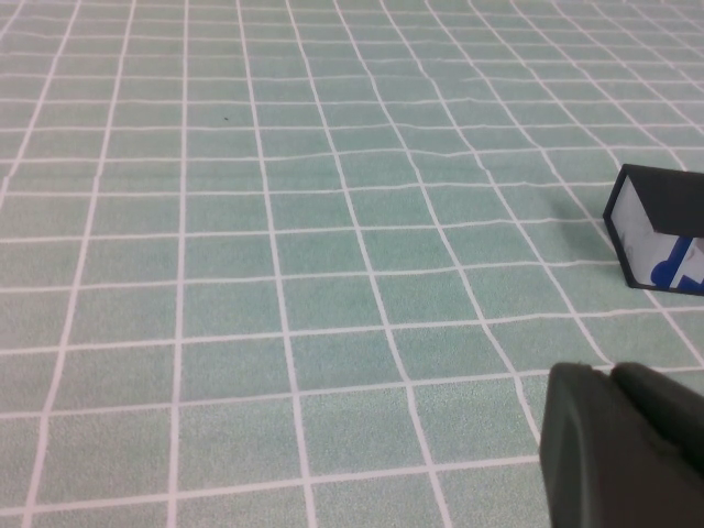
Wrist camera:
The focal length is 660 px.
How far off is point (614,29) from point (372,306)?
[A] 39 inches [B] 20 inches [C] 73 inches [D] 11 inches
B

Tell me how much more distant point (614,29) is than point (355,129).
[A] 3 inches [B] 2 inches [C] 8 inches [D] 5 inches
C

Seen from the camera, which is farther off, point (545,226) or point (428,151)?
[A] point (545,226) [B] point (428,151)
B

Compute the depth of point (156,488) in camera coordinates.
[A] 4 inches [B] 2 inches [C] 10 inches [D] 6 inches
C

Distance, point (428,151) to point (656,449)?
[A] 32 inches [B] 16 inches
B

